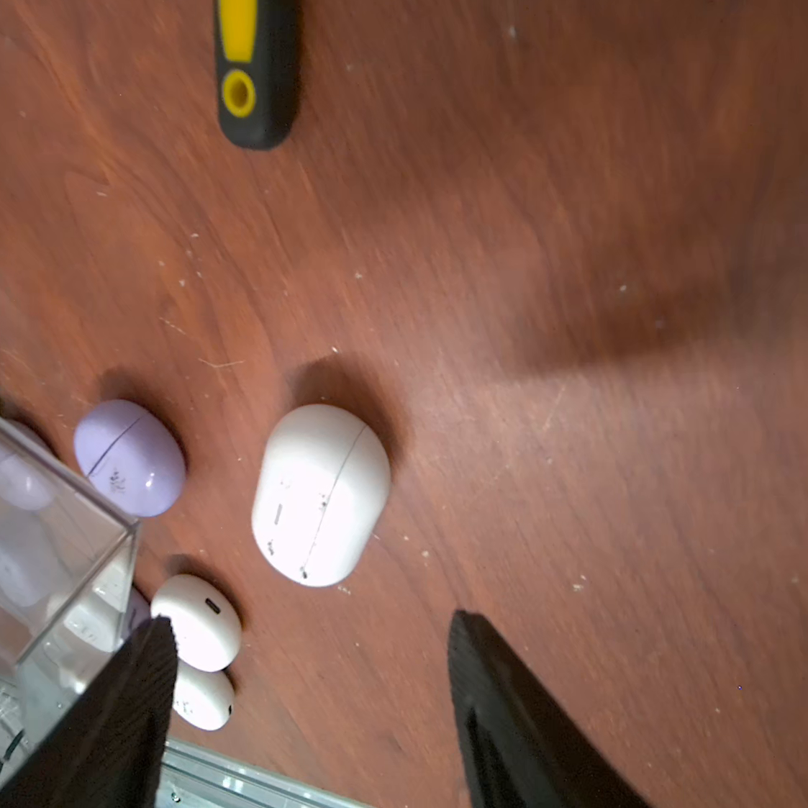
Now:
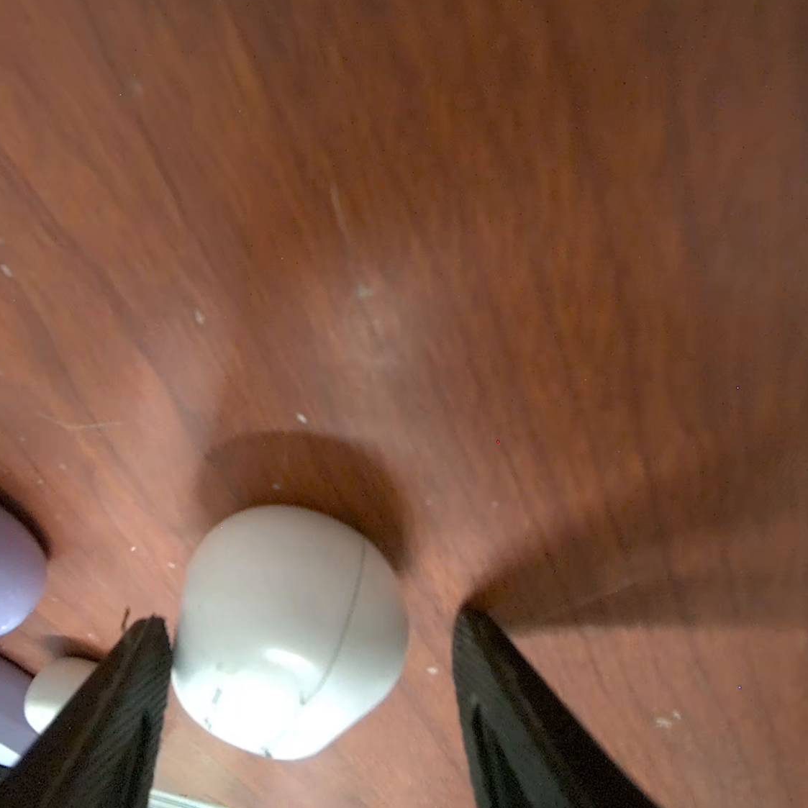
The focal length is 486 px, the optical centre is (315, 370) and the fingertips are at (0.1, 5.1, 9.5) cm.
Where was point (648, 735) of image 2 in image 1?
[573, 604]
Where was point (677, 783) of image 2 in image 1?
[608, 660]
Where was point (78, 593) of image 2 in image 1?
[199, 506]
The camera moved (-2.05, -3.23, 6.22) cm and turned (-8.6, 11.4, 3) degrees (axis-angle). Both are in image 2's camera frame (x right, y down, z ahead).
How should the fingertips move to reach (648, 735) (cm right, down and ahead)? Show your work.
In image 1: (573, 604)
Lens distortion: small
Without the rotation = (573, 604) rotated by (8.6, -11.4, -3) degrees = (458, 496)
Shift in y = 496 - 735 = -239 px
Pixels from centre = 496 - 370 = 126 px
Depth = (focal length · move down - pixels from centre · move ahead) / shift = (486 · (-3.23) - 126 · 6.22) / (-239) = (-1569.78 - 783.72) / (-239) = -2353.5 / (-239) = 9.8 cm
Right of the camera ≈ 6.8 cm
Down from the camera ≈ 6.9 cm
Offset = (right, down, depth) - fingertips = (6.8, 6.9, 9.8) - (0.1, 5.1, 9.5) = (6.7, 1.8, 0.3) cm
Between the fingers? no
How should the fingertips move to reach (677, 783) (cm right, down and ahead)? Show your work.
In image 1: (608, 660)
Lens distortion: small
Without the rotation = (608, 660) rotated by (8.6, -11.4, -3) degrees = (485, 538)
Shift in y = 538 - 783 = -245 px
Pixels from centre = 538 - 370 = 168 px
Depth = (focal length · move down - pixels from centre · move ahead) / shift = (486 · (-3.23) - 168 · 6.22) / (-245) = (-1569.78 - 1044.96) / (-245) = -2614.74 / (-245) = 10.7 cm
Right of the camera ≈ 8.0 cm
Down from the camera ≈ 8.5 cm
Offset = (right, down, depth) - fingertips = (8.0, 8.5, 10.7) - (0.1, 5.1, 9.5) = (7.9, 3.4, 1.2) cm
Between the fingers? no
